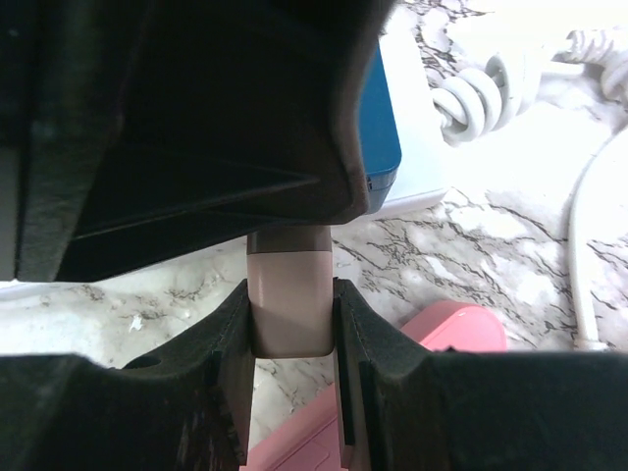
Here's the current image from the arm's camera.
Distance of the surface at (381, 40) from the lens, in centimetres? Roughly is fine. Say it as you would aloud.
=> seventeen centimetres
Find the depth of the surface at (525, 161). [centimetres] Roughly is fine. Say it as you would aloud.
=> nineteen centimetres
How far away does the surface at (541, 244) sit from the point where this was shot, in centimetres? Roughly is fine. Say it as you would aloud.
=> eighteen centimetres
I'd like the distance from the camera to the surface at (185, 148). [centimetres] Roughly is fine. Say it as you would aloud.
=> six centimetres
